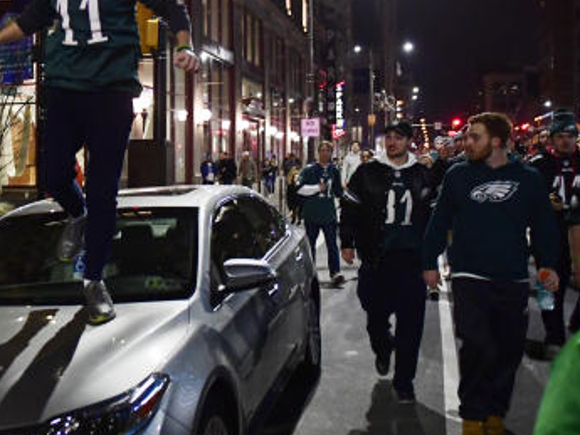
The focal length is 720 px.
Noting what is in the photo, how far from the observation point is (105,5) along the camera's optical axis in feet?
11.1

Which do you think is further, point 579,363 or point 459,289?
point 459,289

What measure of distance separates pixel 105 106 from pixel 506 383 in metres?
3.05

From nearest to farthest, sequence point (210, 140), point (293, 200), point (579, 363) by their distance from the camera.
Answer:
point (579, 363), point (293, 200), point (210, 140)

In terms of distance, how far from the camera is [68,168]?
3.50m

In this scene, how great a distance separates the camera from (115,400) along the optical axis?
2.52 m

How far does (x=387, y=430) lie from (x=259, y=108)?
3785 centimetres

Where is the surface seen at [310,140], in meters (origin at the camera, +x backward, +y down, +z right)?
(-63.76, -6.78, 1.67)

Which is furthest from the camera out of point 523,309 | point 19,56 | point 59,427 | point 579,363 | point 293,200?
point 293,200

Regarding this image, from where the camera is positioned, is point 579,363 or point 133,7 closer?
point 579,363

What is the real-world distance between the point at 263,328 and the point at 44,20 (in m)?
2.04

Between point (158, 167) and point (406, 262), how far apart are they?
26.0ft

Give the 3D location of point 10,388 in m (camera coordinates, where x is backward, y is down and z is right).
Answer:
(-2.54, 0.62, -1.01)

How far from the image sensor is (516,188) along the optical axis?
190 inches

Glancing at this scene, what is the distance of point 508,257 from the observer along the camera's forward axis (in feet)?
15.6

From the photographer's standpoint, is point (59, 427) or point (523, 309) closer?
point (59, 427)

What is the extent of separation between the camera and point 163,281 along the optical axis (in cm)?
365

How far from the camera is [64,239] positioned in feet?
11.7

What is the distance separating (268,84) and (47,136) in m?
42.9

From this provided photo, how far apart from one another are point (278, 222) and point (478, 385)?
77.3 inches

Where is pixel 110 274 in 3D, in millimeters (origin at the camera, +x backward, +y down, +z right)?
(-3855, 311, -975)

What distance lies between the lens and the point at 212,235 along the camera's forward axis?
4049 millimetres

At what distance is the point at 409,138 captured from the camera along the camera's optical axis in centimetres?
611
